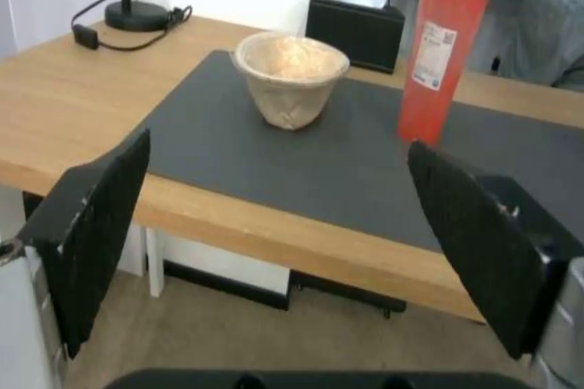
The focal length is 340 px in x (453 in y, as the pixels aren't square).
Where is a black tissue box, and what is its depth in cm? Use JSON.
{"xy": [367, 34], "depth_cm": 71.2}
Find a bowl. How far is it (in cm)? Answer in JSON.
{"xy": [300, 89], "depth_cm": 39.3}
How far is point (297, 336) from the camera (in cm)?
118.4
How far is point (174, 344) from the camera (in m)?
1.122
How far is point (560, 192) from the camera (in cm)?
40.4
